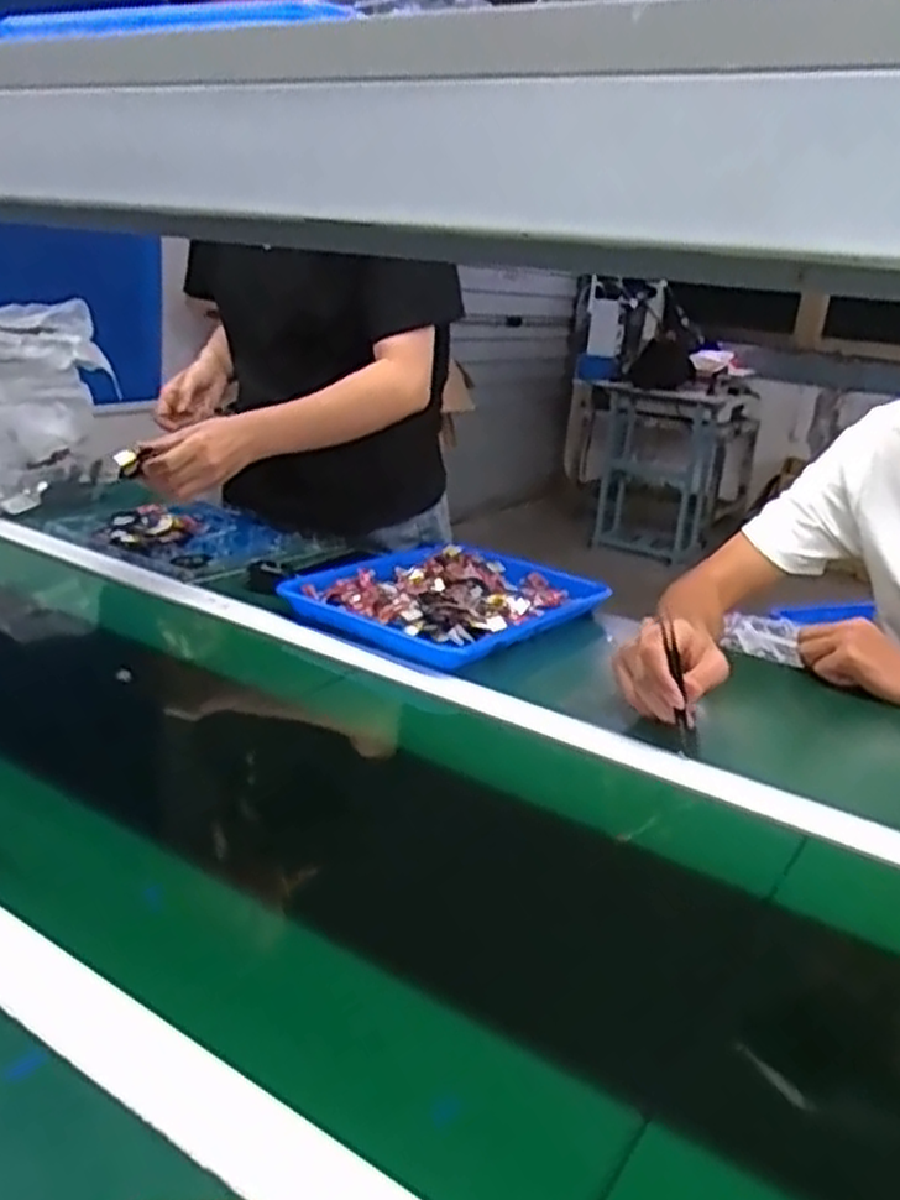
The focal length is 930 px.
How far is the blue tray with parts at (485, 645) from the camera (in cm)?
100.7
